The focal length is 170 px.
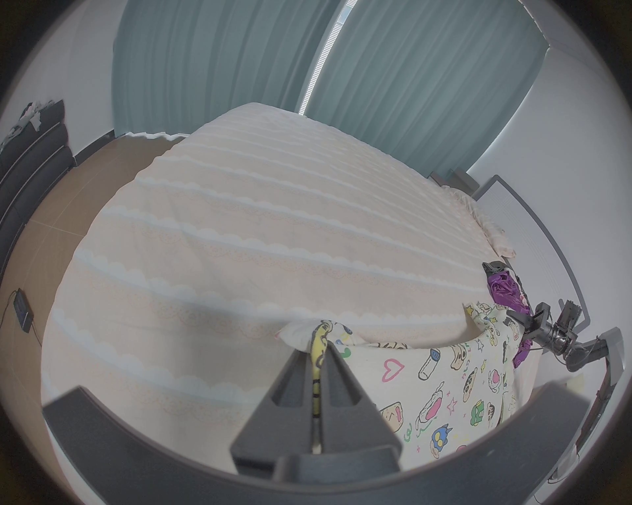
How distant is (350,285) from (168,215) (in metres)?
0.250

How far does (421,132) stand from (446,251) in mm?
1325

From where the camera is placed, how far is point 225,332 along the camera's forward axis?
0.130m

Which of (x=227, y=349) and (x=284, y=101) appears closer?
(x=227, y=349)

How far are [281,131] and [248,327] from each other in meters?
0.587

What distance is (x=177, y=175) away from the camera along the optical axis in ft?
0.710

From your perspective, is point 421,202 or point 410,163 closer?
point 421,202

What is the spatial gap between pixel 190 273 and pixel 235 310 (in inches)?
2.40

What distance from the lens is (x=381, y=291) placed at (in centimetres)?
22.6

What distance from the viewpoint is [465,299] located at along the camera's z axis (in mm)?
313

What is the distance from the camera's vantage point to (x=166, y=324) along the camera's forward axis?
0.111 metres

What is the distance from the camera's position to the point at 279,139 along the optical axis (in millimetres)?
430

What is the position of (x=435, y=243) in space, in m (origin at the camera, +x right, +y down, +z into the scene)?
(0.329, -0.026, 0.406)

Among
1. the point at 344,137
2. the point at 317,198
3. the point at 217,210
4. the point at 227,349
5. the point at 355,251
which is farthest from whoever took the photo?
the point at 344,137

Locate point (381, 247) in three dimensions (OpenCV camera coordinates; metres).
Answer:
(0.117, -0.008, 0.288)

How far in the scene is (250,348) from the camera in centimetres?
13.0

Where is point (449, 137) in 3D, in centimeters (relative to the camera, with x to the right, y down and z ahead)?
(122.4, -104.3, 110.7)

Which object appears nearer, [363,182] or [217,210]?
[217,210]

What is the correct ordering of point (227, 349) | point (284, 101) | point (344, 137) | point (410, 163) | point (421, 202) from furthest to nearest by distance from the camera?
1. point (410, 163)
2. point (284, 101)
3. point (344, 137)
4. point (421, 202)
5. point (227, 349)

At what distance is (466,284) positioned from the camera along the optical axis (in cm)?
35.8

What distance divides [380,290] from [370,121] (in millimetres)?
1367

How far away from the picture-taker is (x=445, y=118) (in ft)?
3.176

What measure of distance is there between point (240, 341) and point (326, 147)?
0.589 metres
